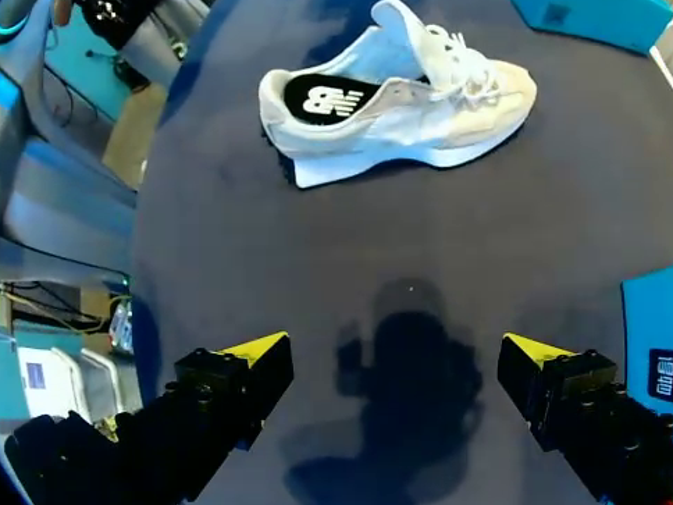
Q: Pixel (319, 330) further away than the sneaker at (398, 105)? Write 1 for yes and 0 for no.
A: 1
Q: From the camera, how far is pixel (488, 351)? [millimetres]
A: Its depth is about 241 millimetres.
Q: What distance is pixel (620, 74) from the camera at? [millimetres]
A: Its depth is about 232 millimetres.
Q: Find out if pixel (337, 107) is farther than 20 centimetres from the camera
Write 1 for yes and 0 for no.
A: 1
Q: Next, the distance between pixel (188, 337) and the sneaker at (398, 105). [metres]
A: Close to 0.341 metres.
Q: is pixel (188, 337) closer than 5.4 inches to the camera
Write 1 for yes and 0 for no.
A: 0
